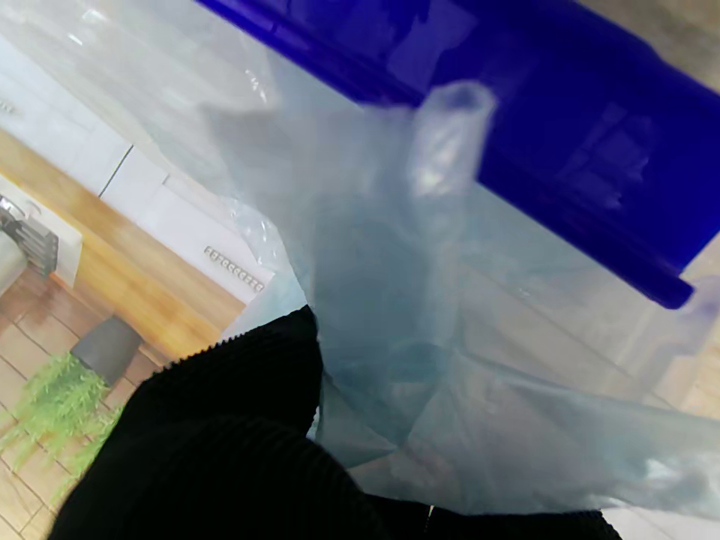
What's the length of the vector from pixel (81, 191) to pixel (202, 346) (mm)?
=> 215 mm
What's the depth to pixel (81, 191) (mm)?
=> 439 mm
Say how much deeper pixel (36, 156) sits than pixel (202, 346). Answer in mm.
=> 63 mm
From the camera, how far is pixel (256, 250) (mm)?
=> 399 mm
